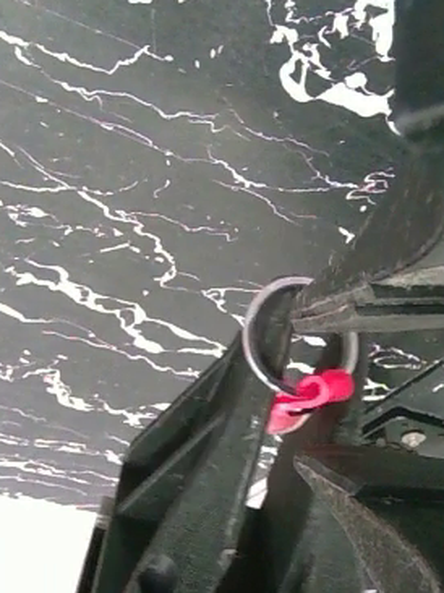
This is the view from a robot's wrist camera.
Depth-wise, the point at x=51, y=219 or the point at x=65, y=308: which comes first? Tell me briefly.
The point at x=51, y=219, by the look of it.
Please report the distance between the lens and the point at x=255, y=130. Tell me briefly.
0.290 m or so.
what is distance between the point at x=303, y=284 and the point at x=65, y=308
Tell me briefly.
Just about 0.268 m.
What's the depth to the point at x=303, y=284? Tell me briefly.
0.158 m, roughly.
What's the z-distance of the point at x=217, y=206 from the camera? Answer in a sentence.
The camera is 0.327 m from the point at x=217, y=206.
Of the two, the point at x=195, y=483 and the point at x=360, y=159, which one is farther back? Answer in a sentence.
The point at x=360, y=159 is deeper.
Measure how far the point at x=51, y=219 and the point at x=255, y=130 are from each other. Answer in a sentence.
I'd say 0.118 m.
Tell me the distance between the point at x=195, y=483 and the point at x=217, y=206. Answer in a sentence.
The distance is about 0.206 m.
